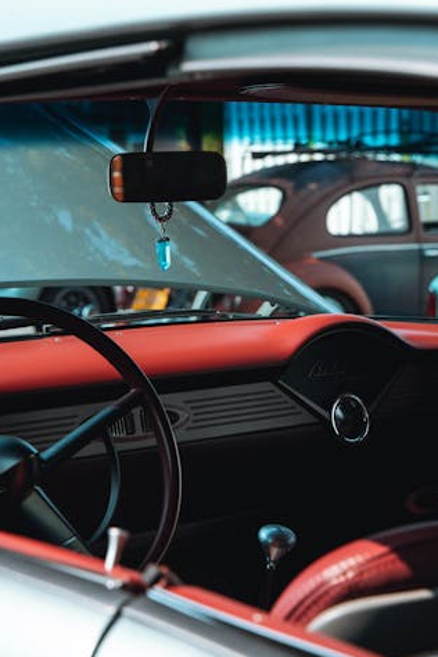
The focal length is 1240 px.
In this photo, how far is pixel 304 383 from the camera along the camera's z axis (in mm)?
3266

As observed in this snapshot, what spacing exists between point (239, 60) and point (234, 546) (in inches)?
81.6

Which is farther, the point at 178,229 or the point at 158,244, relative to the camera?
the point at 178,229

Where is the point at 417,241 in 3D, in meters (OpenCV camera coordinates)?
(1.83, -0.80, 11.48)

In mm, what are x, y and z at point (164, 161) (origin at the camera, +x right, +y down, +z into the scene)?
(-90, -276, 2046)

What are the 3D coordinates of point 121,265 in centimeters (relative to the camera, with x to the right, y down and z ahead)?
(-24, -15, 303)

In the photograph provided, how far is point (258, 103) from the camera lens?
219 cm

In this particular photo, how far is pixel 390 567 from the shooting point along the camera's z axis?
1.38 metres

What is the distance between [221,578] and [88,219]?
0.91 m

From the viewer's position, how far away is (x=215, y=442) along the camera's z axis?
125 inches

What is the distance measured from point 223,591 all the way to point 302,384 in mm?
616

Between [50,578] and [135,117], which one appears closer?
[50,578]

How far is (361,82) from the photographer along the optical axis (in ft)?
4.50

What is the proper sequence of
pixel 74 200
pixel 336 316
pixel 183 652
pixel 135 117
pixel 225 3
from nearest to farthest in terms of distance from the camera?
pixel 225 3, pixel 183 652, pixel 135 117, pixel 74 200, pixel 336 316

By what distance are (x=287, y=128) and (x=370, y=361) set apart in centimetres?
139

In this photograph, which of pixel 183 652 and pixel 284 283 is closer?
pixel 183 652

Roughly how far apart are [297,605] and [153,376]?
1.67 metres

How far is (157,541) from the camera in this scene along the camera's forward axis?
1.99 meters

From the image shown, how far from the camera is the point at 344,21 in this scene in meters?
1.03

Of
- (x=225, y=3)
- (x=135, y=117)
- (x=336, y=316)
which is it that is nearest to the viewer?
(x=225, y=3)

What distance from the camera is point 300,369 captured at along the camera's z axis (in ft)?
10.8

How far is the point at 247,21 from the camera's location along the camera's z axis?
1080mm

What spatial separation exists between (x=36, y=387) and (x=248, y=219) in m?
8.13
